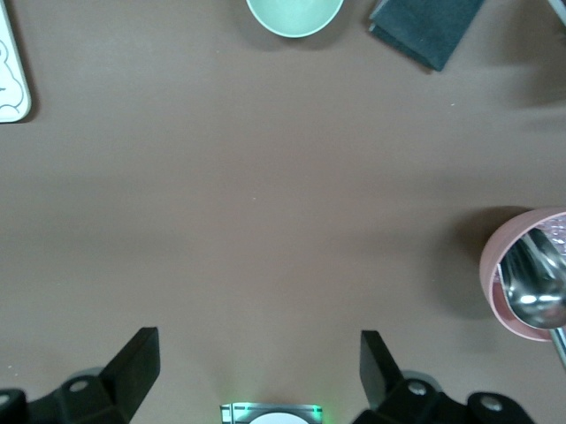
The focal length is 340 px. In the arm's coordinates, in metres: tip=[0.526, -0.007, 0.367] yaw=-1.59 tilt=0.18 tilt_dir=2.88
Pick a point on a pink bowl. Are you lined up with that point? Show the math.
Pink bowl: pixel (517, 225)
Where the gripper would land: (285, 183)
Gap right in the picture ≈ 0.309 m
Gap up in the picture ≈ -0.043 m
Picture right, in the arm's axes = (cos(yaw), sin(yaw)) = (cos(-1.59), sin(-1.59)) = (-0.019, -1.000)
Picture up, in the arm's axes = (-sin(yaw), cos(yaw)) = (1.000, -0.019)
Move = gap right · picture right + gap up · picture up = 0.309 · (-0.019, -1.000) + (-0.043) · (1.000, -0.019) = (-0.049, -0.308) m
Target = tip + move = (0.526, -0.007) + (-0.049, -0.308) = (0.477, -0.315) m
Distance to move = √((-0.049)² + (-0.308)²) = 0.312 m
Lined up (within 0.02 m)? 0.312 ≥ 0.02, so no
